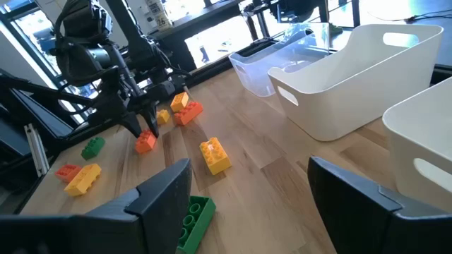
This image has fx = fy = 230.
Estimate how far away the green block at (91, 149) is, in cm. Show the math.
Physical span ~ 6.8 cm
Opposite edges: (84, 159), (101, 137)
Apparent span = sqrt((101 - 84)**2 + (159 - 137)**2) = 28 px
Depth = focal length * physical span / apparent span = 230 * 6.8 / 28 = 55.9 cm
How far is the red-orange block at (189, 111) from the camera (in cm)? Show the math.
Physical span ~ 7.1 cm
Opposite edges: (176, 122), (200, 103)
Apparent span = sqrt((200 - 176)**2 + (122 - 103)**2) = 31 px
Depth = focal length * physical span / apparent span = 230 * 7.1 / 31 = 52.7 cm
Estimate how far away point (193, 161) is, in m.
0.39
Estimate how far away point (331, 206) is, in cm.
8.5
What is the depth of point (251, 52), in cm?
75.5
